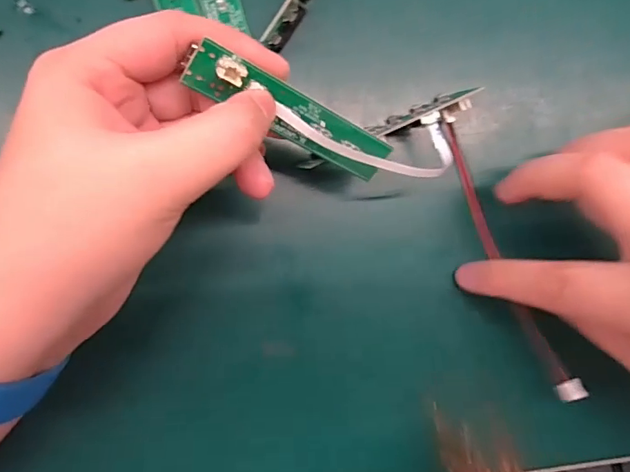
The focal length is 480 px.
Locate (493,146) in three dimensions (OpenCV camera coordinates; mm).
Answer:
(83, -43, 227)

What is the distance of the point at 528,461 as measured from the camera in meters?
0.20

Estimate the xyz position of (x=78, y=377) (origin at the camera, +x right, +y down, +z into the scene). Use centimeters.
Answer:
(-8.9, 5.2, 18.1)

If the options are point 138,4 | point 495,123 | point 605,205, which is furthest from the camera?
point 495,123

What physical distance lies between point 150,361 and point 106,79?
11.4cm

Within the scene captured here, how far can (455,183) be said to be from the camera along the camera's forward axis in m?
0.23

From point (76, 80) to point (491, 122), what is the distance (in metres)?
0.18

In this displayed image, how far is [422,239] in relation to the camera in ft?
0.75

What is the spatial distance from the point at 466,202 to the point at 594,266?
0.06 m

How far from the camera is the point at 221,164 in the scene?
0.453ft

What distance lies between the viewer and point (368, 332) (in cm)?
22.1

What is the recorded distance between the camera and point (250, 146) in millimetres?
141

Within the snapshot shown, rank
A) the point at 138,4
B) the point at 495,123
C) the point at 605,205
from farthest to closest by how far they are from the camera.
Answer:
the point at 495,123 > the point at 138,4 > the point at 605,205

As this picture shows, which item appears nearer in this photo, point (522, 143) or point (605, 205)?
point (605, 205)

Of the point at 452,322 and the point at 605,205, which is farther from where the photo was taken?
the point at 452,322

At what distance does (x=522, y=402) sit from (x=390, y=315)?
0.202 feet

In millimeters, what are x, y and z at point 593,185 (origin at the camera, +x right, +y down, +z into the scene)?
(94, -18, 167)

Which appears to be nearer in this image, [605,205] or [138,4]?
[605,205]

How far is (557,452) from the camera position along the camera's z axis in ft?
0.67

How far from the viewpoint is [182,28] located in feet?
0.47

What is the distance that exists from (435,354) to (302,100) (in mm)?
126

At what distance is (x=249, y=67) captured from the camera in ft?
0.50

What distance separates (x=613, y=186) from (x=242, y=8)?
160 millimetres
